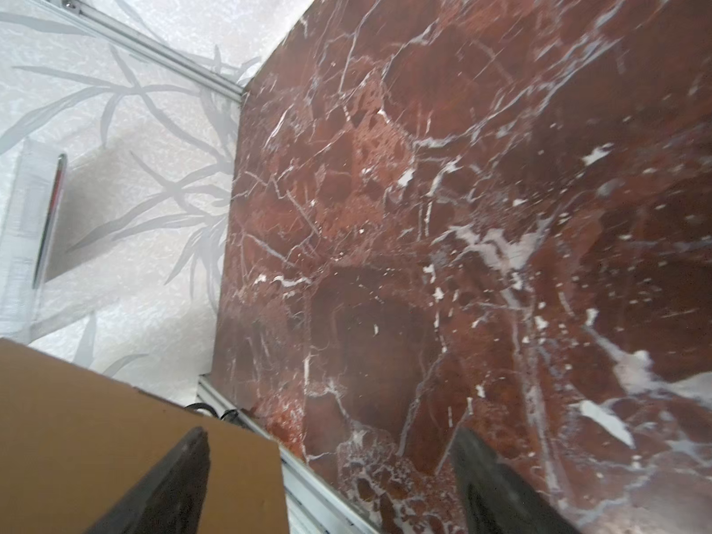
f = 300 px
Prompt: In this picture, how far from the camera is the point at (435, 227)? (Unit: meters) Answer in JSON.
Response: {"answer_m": 0.299}

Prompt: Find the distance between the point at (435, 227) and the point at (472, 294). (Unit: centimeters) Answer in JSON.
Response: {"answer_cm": 7.0}

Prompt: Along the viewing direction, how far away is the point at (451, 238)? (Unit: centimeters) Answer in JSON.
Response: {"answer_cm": 28.5}

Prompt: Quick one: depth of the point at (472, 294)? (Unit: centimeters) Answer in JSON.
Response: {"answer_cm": 26.5}

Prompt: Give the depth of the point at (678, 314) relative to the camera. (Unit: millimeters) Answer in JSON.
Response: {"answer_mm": 183}

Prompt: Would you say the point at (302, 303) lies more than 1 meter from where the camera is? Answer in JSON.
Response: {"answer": false}

